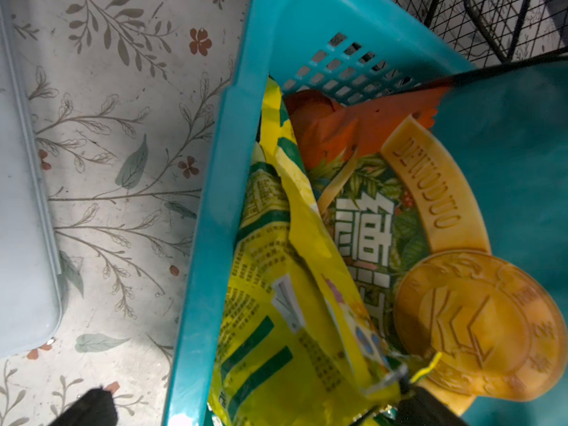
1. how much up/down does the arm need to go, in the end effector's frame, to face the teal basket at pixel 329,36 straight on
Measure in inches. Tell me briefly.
Jog 4.0 inches up.
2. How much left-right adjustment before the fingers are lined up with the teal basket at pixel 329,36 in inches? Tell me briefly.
For the teal basket at pixel 329,36: 1.5 inches right.
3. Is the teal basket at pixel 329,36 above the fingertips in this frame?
Yes.
